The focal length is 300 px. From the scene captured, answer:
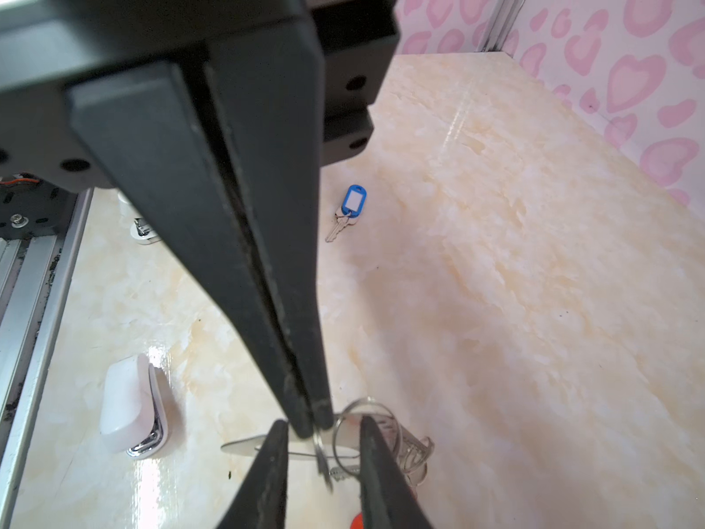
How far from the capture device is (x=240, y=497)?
2.46 inches

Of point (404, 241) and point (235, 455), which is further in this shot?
point (404, 241)

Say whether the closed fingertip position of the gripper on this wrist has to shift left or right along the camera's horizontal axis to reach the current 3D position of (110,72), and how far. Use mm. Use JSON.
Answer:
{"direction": "left", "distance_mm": 29}

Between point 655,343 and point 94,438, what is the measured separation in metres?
0.471

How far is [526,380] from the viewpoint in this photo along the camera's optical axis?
261 mm

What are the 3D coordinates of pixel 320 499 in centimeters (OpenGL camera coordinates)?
(-2.2, -14.4, -19.2)

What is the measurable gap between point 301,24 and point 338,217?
0.899 ft

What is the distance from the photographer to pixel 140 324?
23.0 cm

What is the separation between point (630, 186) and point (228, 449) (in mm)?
557

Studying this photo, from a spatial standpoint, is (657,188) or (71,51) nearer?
(71,51)

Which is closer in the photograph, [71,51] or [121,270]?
[71,51]

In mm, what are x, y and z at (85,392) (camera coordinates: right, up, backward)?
(-197, -88, -198)

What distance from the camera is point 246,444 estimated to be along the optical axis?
200mm

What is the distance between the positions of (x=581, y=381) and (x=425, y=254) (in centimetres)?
16.2

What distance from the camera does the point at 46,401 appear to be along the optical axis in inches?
7.51

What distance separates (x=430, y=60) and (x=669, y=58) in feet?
1.062

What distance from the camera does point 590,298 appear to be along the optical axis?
1.047 ft

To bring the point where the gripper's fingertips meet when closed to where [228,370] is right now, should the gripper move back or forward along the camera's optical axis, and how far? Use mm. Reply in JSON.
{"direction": "forward", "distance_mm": 130}

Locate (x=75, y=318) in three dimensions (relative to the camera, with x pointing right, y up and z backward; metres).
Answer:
(-0.231, -0.042, -0.223)

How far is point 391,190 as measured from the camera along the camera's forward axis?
0.363m

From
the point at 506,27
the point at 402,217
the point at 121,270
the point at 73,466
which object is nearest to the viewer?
the point at 73,466

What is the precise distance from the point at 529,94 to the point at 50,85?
0.659 metres

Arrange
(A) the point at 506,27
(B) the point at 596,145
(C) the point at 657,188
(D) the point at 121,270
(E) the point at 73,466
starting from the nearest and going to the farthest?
(E) the point at 73,466, (D) the point at 121,270, (C) the point at 657,188, (B) the point at 596,145, (A) the point at 506,27

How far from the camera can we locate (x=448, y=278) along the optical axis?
12.03 inches

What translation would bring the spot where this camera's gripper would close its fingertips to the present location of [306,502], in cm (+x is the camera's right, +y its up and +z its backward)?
(-2.0, -9.4, -9.6)

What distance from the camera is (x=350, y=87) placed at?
0.293ft

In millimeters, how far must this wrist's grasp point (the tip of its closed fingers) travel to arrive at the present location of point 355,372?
150
